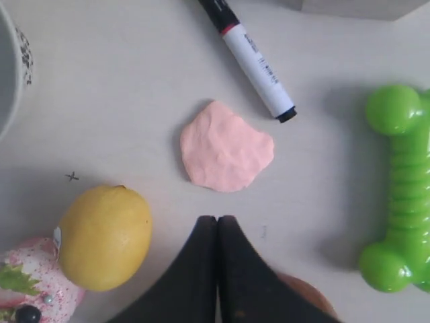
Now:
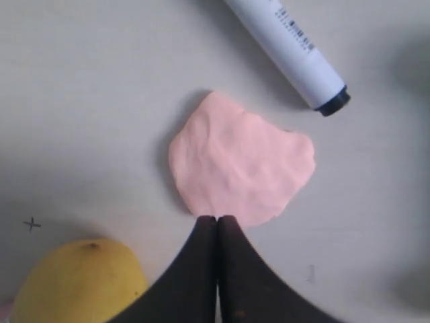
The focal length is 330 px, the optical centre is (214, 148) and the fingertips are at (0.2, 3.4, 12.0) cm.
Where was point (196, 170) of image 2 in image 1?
[198, 148]
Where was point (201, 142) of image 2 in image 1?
[204, 131]
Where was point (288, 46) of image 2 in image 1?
[263, 79]
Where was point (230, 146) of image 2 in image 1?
[222, 135]
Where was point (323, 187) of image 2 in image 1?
[277, 170]
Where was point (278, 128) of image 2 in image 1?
[253, 127]
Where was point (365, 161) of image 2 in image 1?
[305, 156]
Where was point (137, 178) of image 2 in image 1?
[155, 151]
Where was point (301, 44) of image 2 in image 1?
[270, 78]
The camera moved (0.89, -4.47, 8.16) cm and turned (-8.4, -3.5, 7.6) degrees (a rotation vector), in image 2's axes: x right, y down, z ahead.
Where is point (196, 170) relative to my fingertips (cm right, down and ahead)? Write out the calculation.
Same point in image 1: (198, 148)
Lens distortion: small
Without the rotation = (198, 148) rotated by (8.4, 3.5, -7.6) degrees = (215, 100)
Shift in y = 100 − 170 = -70 px
Pixels from centre = 100 − 148 = -48 px
Depth = (focal length × move down − pixels from centre × move ahead) / shift = (330 × (-4.47) − (-48) × 8.16) / (-70) = (-1475.1 − (-391.68)) / (-70) = -1083.42 / (-70) = 15.5 cm
Right of the camera = (x − centre x) × depth / focal length = (196 − 214) × 15.5 / 330 = -0.8 cm
Down from the camera = (y − centre y) × depth / focal length = (170 − 148) × 15.5 / 330 = 1.0 cm
From the fingertips = (right, down, depth) − fingertips = (-0.8, 1.0, 15.5) − (0.2, 3.4, 12.0) = (-1.0, -2.4, 3.5) cm
Would closing now pinch that exact spot? no
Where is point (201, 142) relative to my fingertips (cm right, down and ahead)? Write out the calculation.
Same point in image 1: (204, 131)
Lens distortion: small
Without the rotation = (204, 131) rotated by (8.4, 3.5, -7.6) degrees = (219, 82)
Shift in y = 82 − 142 = -60 px
Pixels from centre = 82 − 148 = -66 px
Depth = (focal length × move down − pixels from centre × move ahead) / shift = (330 × (-4.47) − (-66) × 8.16) / (-60) = (-1475.1 − (-538.56)) / (-60) = -936.54 / (-60) = 15.6 cm
Right of the camera = (x − centre x) × depth / focal length = (201 − 214) × 15.6 / 330 = -0.6 cm
Down from the camera = (y − centre y) × depth / focal length = (142 − 148) × 15.6 / 330 = -0.3 cm
From the fingertips = (right, down, depth) − fingertips = (-0.6, -0.3, 15.6) − (0.2, 3.4, 12.0) = (-0.8, -3.7, 3.6) cm
Would closing now pinch that exact spot? no
